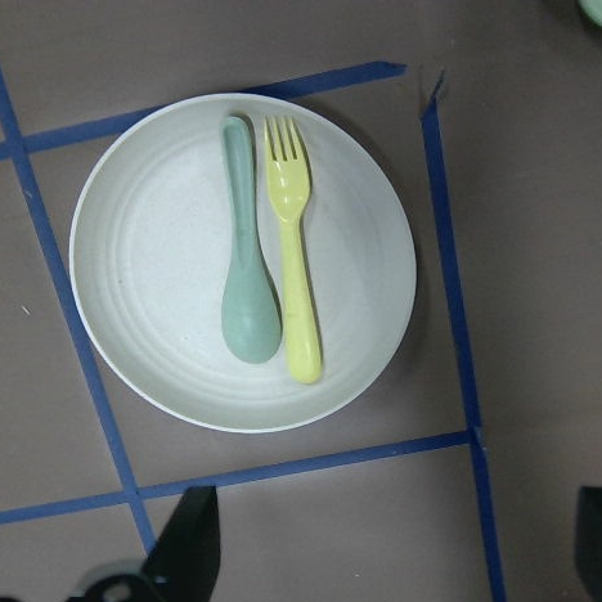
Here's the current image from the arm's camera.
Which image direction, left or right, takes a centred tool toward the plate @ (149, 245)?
Left
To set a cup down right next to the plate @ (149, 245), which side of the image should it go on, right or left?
Left
